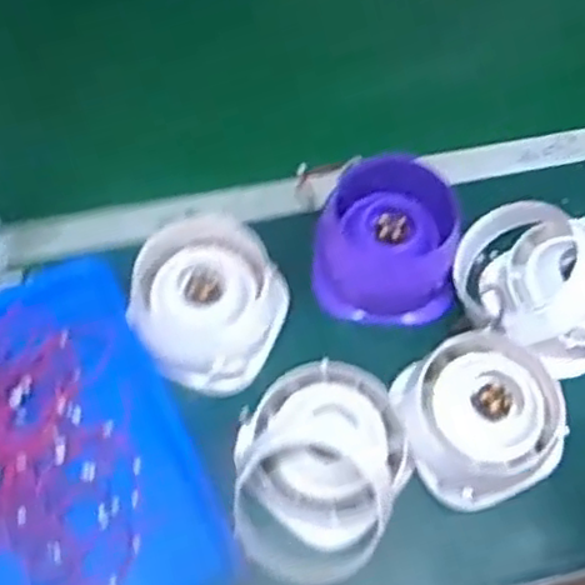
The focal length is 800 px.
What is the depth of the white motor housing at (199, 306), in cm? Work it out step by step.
Edge pixels: (209, 215), (209, 397)
Physical size ≈ 16.2 cm
Size in the image = 397 − 215 = 182 px
Depth = focal length × physical size ÷ size in the image = 800 × 16.2 ÷ 182 = 71.2 cm
